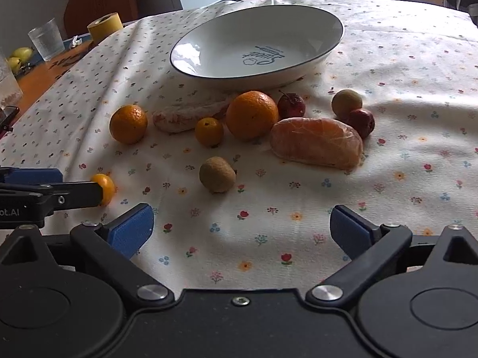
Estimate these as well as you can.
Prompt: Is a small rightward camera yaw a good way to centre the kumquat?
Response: No.

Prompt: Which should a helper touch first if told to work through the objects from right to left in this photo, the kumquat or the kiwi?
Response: The kiwi.

